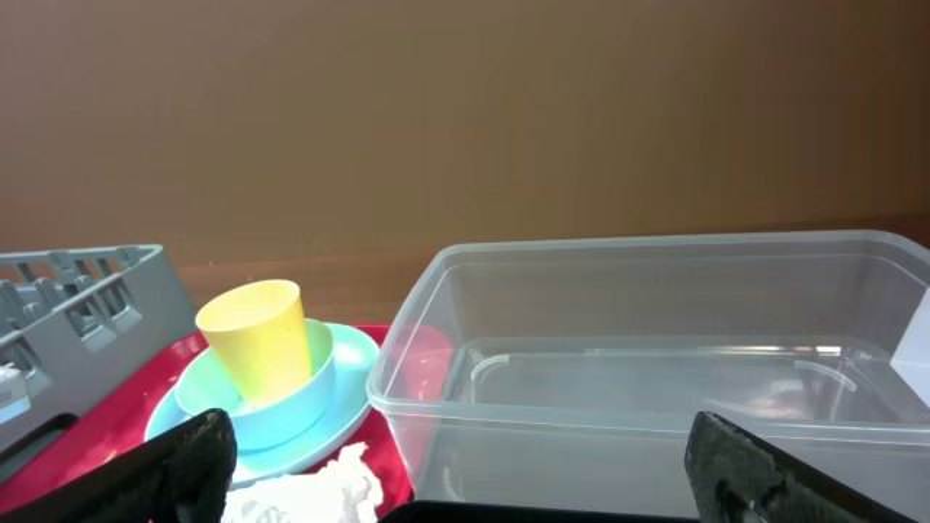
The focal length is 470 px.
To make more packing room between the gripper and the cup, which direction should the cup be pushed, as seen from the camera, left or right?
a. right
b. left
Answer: b
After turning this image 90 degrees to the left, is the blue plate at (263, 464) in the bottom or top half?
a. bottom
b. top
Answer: a
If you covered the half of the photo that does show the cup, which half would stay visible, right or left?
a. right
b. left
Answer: a
